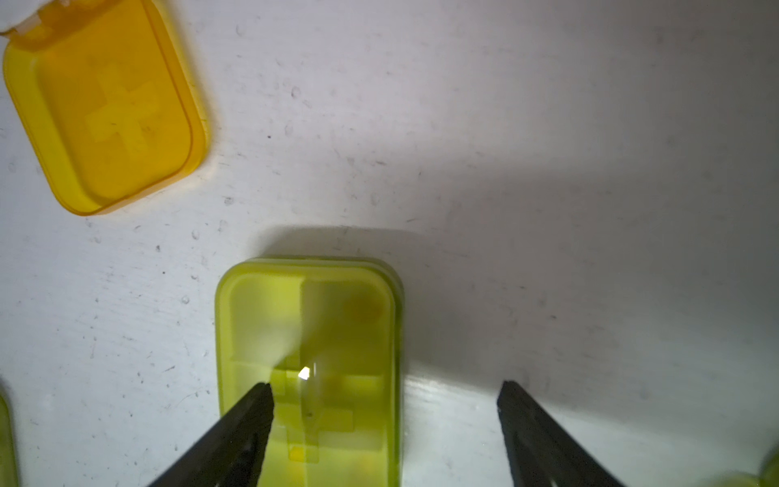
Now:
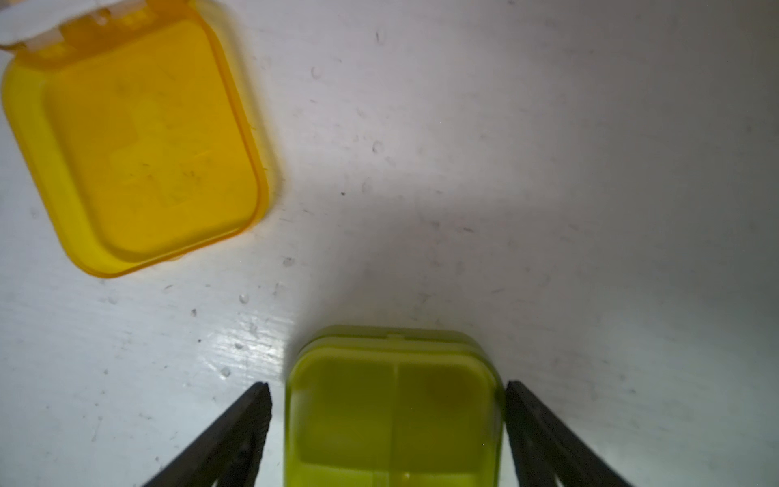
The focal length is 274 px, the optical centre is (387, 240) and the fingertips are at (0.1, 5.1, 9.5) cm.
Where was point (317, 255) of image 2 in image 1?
[251, 193]
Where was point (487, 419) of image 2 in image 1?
[390, 329]
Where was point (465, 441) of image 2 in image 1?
[372, 348]
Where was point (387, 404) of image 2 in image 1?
[299, 314]
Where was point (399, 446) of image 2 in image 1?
[315, 350]
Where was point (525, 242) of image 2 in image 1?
[435, 172]
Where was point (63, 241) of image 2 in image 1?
[55, 191]
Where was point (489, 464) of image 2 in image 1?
[391, 368]
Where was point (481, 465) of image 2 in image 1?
[384, 369]
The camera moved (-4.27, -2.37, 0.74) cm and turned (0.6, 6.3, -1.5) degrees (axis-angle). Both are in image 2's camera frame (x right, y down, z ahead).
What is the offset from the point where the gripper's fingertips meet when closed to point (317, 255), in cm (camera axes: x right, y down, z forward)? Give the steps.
Same point in image 1: (251, 193)
Lens distortion: small
With the camera's turn undone = (251, 193) rotated by (-0.6, -6.3, 1.5) degrees = (213, 189)
Disparity in x = 213 - 317 = -104 px
Pixels from centre = 213 - 387 = -174 px
Depth = (focal length · move right - pixels from centre · move ahead) / disparity = (274 · (-4.27) - (-174) · 0.74) / (-104) = (-1169.98 - (-128.76)) / (-104) = -1041.22 / (-104) = 10.0 cm
Right of the camera = (x - centre x) · depth / focal length = (317 - 387) · 10.0 / 274 = -2.6 cm
Down from the camera = (y - centre y) · depth / focal length = (255 - 240) · 10.0 / 274 = 0.5 cm
Offset = (right, down, depth) - fingertips = (-2.6, 0.5, 10.0) - (0.1, 5.1, 9.5) = (-2.7, -4.6, 0.5) cm
Between the fingers? no
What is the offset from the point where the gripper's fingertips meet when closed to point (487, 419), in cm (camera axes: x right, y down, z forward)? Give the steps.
Same point in image 1: (390, 329)
Lens distortion: small
With the camera's turn undone = (390, 329) rotated by (-0.6, -6.3, 1.5) degrees = (357, 332)
Disparity in x = 357 - 487 = -130 px
Pixels from centre = 357 - 387 = -30 px
Depth = (focal length · move right - pixels from centre · move ahead) / disparity = (274 · (-4.27) - (-30) · 0.74) / (-130) = (-1169.98 - (-22.2)) / (-130) = -1147.78 / (-130) = 8.8 cm
Right of the camera ≈ 3.2 cm
Down from the camera ≈ 5.4 cm
Offset = (right, down, depth) - fingertips = (3.2, 5.4, 8.8) - (0.1, 5.1, 9.5) = (3.1, 0.3, -0.7) cm
Between the fingers? maybe
